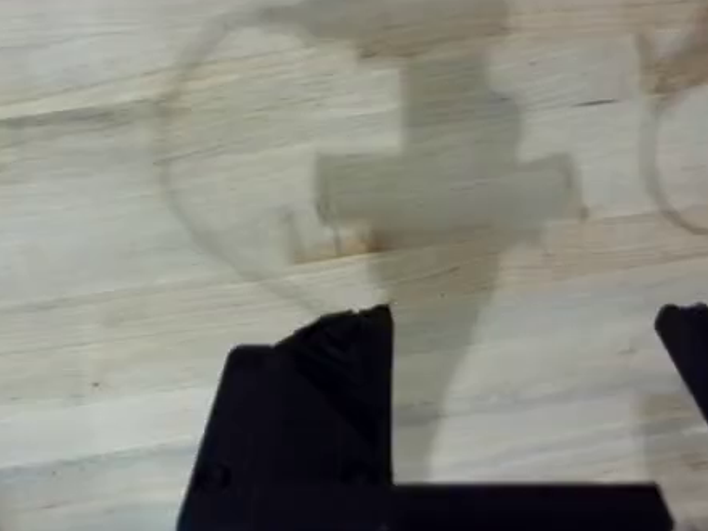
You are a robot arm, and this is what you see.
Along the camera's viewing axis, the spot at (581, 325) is 48 centimeters out.
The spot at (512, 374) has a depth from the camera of 50 centimeters.
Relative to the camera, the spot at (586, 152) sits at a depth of 45 centimeters.
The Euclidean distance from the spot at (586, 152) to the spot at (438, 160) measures 12 centimeters.
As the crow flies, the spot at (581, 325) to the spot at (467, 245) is 12 centimeters.
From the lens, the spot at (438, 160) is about 45 centimeters away.
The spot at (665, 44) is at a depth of 43 centimeters.
